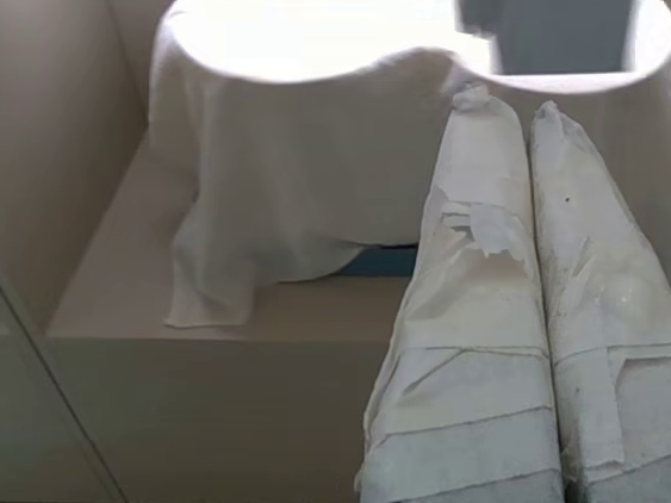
1. If you stretched a string from the spot at 399,64 straight to the spot at 203,49, how long would it be? In cm, please. Number only.
18.5
2. Determine whether the spot at 660,109 is positioned farther from the camera than the spot at 86,402.
No
3. Is the distance from the camera to the spot at 399,64 smaller than the distance from the camera to the spot at 54,472?
Yes
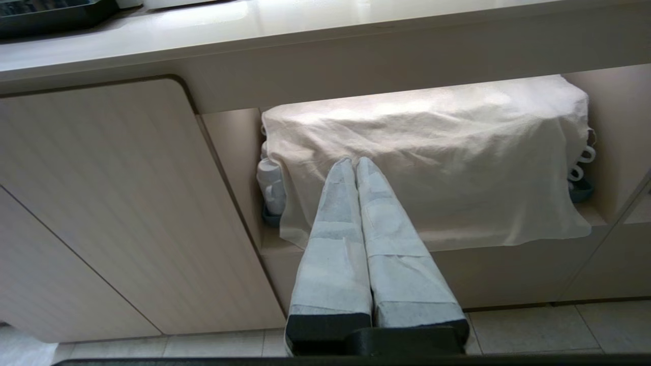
4. If you stretched a string from the spot at 84,138 straight to the spot at 329,37, how long would it be? In cm, please. Number only.
42.0
5. Determine whether the spot at 601,63 is positioned farther from the camera than the spot at 583,199.
No
6. Is the distance from the camera to the spot at 440,140 smaller than the distance from the camera to the spot at 84,138?
No
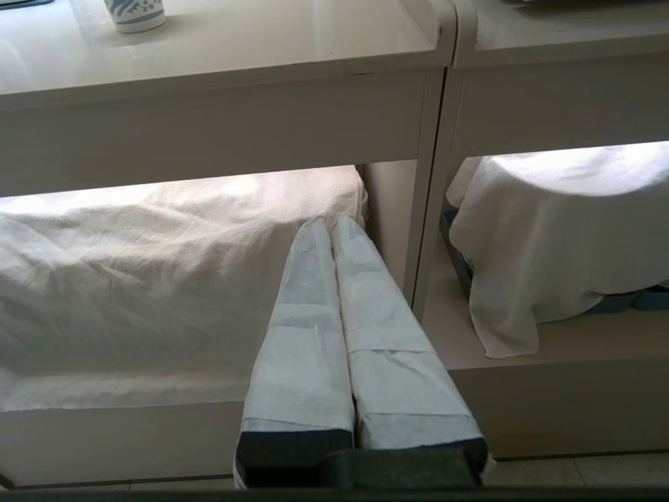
7. If you stretched a string from the spot at 190,139 straight to the spot at 285,137, how long would it be? In cm, please. Number only.
8.5
8. Determine whether the spot at 285,137 is positioned farther from the camera than the spot at 546,406.
No
9. Is the distance from the camera to the spot at 196,439 smaller than the distance from the camera to the spot at 190,139?
No
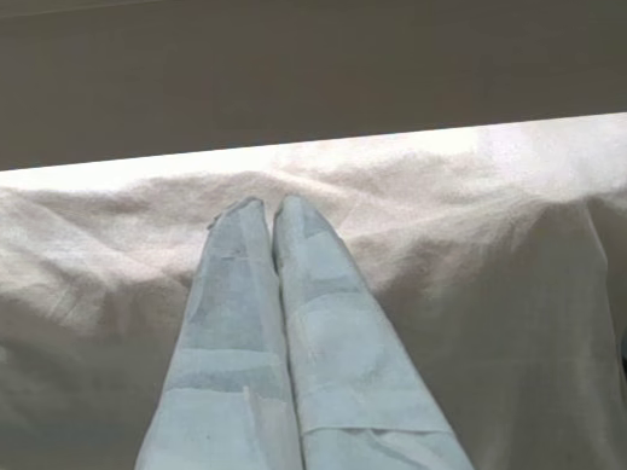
10. If you stretched a string from the spot at 341,53 straight to the spot at 195,190, how long would it be? In cm, please. Number only.
32.7
11. Determine whether the spot at 341,53 is positioned farther from the camera than the spot at 594,350.
No
12. Is the distance from the camera to the spot at 24,4 smaller than the distance from the camera to the spot at 195,190?
Yes
